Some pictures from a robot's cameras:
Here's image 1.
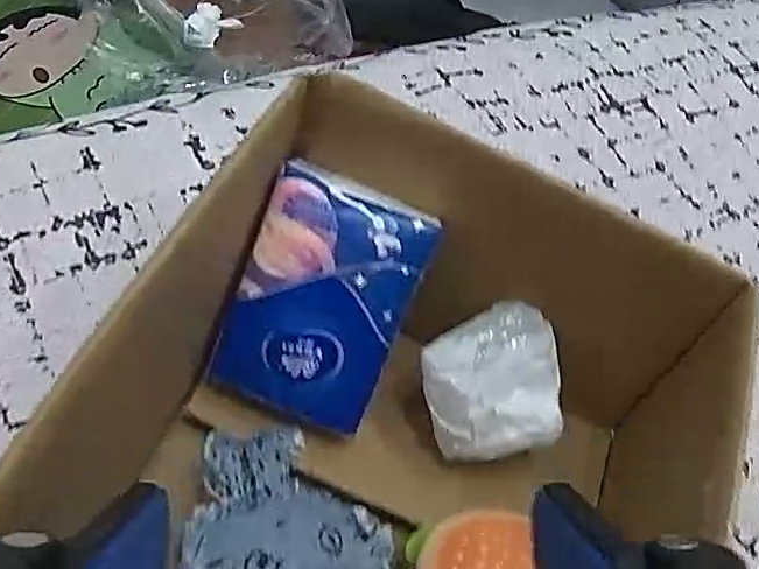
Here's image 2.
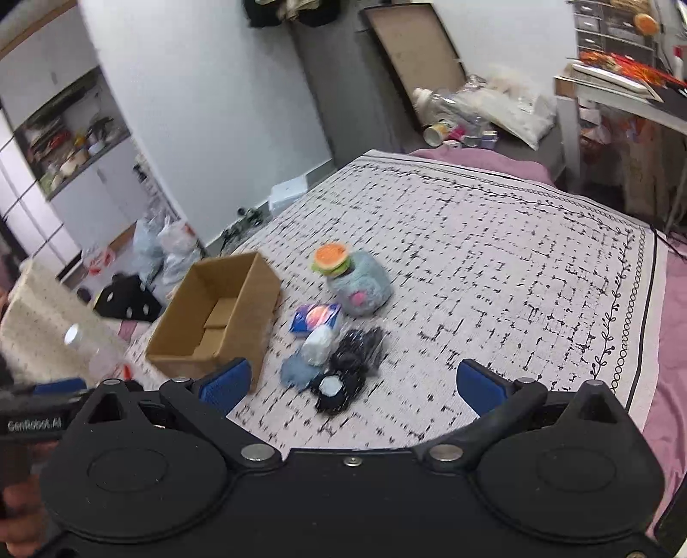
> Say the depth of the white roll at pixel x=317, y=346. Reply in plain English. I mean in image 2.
The camera is 381 millimeters from the white roll at pixel x=317, y=346.
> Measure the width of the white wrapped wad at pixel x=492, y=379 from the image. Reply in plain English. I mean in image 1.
Around 44 millimeters, I'd say.
